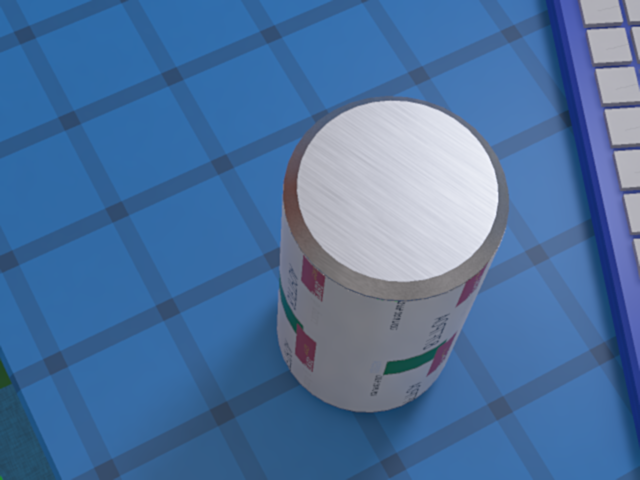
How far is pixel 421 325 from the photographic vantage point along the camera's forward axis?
14.10 inches

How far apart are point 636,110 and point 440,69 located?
82mm

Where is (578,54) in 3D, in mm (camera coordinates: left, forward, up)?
(-107, 495, 76)

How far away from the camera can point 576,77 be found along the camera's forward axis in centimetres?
49.1

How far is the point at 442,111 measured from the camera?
1.172 feet

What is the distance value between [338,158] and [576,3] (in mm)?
203

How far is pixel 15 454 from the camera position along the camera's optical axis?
125.0 cm

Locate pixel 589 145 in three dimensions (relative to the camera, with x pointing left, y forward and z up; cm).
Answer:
(-10.7, 47.9, 3.8)

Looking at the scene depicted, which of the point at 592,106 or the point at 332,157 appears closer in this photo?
the point at 332,157

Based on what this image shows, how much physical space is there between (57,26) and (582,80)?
220mm

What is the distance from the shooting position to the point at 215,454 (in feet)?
1.43

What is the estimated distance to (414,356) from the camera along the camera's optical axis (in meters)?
0.39

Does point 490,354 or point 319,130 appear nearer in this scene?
point 319,130

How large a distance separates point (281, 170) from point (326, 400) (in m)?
0.10

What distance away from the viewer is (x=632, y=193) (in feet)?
1.54

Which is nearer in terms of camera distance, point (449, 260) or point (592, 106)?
point (449, 260)

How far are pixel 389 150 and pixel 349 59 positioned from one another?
163 millimetres

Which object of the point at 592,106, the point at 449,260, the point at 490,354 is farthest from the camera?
the point at 592,106

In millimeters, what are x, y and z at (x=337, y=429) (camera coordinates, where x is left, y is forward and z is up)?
(-6, 441, -69)

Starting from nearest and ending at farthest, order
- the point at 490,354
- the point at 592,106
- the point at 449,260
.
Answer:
the point at 449,260 → the point at 490,354 → the point at 592,106

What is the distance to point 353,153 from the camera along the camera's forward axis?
0.35 m

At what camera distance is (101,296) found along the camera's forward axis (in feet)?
1.50

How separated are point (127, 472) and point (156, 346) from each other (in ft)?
0.16
